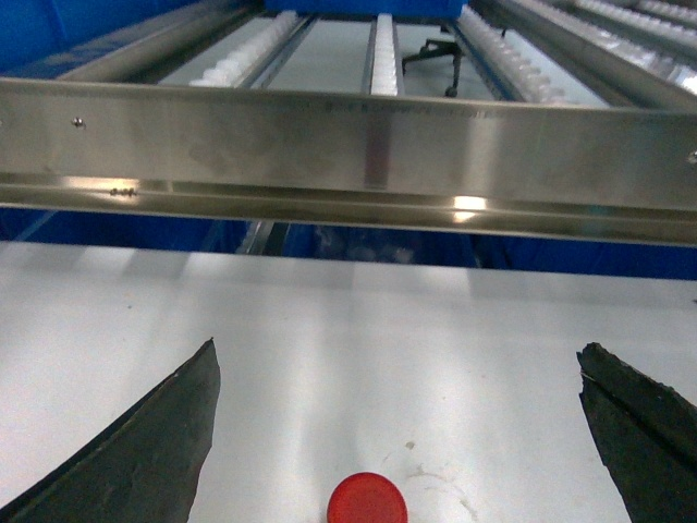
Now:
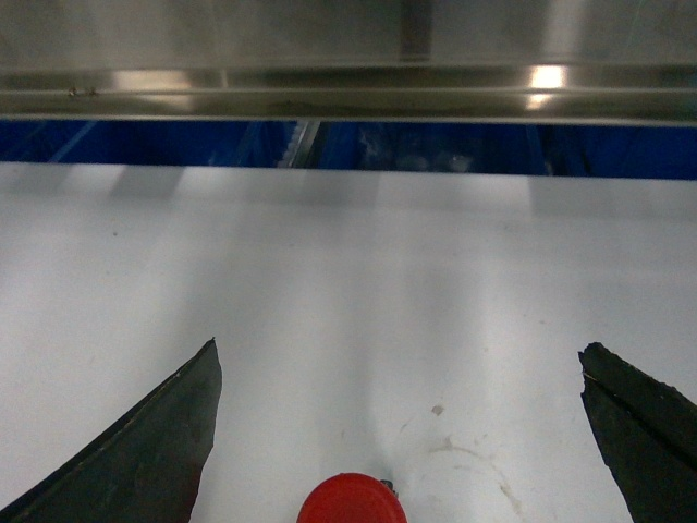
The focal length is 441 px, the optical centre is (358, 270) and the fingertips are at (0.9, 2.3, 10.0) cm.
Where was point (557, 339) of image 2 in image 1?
[494, 389]
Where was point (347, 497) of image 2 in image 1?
[363, 491]
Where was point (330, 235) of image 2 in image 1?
[316, 310]
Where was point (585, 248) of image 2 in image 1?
[510, 322]
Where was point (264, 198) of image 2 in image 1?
[260, 280]
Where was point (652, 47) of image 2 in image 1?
[542, 191]
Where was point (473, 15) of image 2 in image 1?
[421, 165]
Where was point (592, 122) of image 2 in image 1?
[510, 234]
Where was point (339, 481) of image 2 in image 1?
[355, 479]
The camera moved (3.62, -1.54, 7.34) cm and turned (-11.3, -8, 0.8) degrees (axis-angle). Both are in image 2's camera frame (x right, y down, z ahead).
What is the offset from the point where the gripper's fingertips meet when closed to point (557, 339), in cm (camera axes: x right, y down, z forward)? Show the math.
In image 1: (494, 389)
Lens distortion: small
Corrected for the turn = (494, 389) rotated by (11.3, 8, -0.8) degrees = (560, 301)
Parallax in y = 301 - 339 = -38 px
Pixels from centre = 301 - 270 = 31 px
Depth = (focal length · move down - pixels from centre · move ahead) / parallax = (441 · (-1.54) - 31 · 7.34) / (-38) = (-679.14 - 227.54) / (-38) = -906.68 / (-38) = 23.9 cm
Right of the camera = (x - centre x) · depth / focal length = (557 - 358) · 23.9 / 441 = 10.8 cm
Down from the camera = (y - centre y) · depth / focal length = (339 - 270) · 23.9 / 441 = 3.7 cm
From the fingertips = (right, down, depth) - fingertips = (10.8, 3.7, 23.9) - (0.9, 2.3, 10.0) = (9.9, 1.4, 13.9) cm
Between the fingers? no
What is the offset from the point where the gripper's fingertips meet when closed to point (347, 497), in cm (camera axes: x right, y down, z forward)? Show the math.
In image 1: (363, 491)
Lens distortion: small
Corrected for the turn = (363, 491) rotated by (11.3, 8, -0.8) degrees = (425, 392)
Parallax in y = 392 - 497 = -105 px
Pixels from centre = 392 - 270 = 122 px
Depth = (focal length · move down - pixels from centre · move ahead) / parallax = (441 · (-1.54) - 122 · 7.34) / (-105) = (-679.14 - 895.48) / (-105) = -1574.62 / (-105) = 15.0 cm
Right of the camera = (x - centre x) · depth / focal length = (347 - 358) · 15.0 / 441 = -0.4 cm
Down from the camera = (y - centre y) · depth / focal length = (497 - 270) · 15.0 / 441 = 7.7 cm
From the fingertips = (right, down, depth) - fingertips = (-0.4, 7.7, 15.0) - (0.9, 2.3, 10.0) = (-1.3, 5.4, 5.0) cm
Between the fingers? no
